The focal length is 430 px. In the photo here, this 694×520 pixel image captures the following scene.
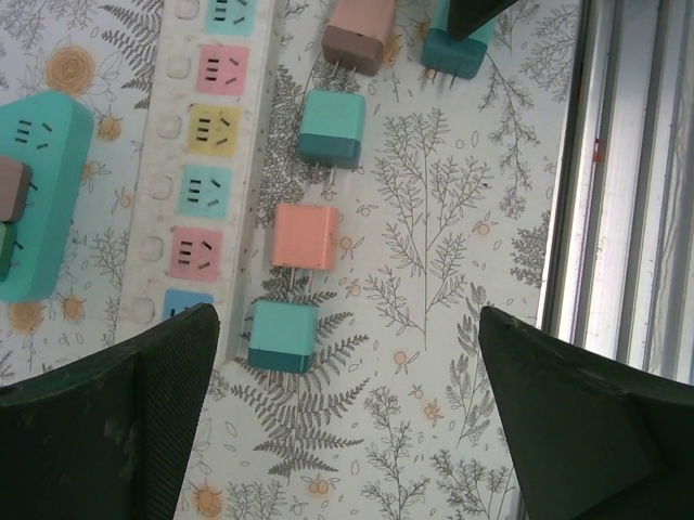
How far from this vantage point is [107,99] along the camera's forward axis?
12.74 inches

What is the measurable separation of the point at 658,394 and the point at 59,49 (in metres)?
0.42

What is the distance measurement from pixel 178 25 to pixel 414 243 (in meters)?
0.22

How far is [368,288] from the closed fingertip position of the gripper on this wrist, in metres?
0.15

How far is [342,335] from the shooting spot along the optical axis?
0.989 ft

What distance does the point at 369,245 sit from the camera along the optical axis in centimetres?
30.3

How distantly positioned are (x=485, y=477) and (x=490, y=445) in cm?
2.2

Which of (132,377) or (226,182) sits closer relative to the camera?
(132,377)

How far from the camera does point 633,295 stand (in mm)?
287

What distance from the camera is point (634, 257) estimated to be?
28.8cm

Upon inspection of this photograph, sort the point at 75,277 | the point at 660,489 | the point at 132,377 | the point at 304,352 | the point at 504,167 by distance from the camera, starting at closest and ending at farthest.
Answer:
the point at 660,489, the point at 132,377, the point at 304,352, the point at 504,167, the point at 75,277

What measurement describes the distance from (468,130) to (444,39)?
0.06 meters

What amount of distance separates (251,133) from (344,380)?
0.18 m

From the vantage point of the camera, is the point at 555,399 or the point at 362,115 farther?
the point at 362,115

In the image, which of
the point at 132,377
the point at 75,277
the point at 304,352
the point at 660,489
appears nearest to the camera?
the point at 660,489

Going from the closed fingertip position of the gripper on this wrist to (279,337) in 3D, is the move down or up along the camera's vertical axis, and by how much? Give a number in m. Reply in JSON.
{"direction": "down", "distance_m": 0.031}

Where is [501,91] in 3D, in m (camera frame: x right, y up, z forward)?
(0.113, 0.120, 0.300)

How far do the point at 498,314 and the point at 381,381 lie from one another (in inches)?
7.13

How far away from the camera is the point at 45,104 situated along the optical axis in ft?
0.96

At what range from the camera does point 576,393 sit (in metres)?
0.09

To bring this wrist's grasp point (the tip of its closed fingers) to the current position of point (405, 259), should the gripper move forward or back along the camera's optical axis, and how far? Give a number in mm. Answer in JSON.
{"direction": "forward", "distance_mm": 151}

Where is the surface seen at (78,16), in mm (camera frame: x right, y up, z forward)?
(-206, 191, 328)

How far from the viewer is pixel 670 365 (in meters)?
0.28

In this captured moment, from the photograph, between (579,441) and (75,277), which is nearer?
(579,441)

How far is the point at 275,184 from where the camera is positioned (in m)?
0.31

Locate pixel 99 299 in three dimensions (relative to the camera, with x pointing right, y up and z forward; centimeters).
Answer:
(-18.3, -2.9, 31.7)

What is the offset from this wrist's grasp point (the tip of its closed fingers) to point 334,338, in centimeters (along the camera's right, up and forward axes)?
(-0.7, -3.6, 15.2)
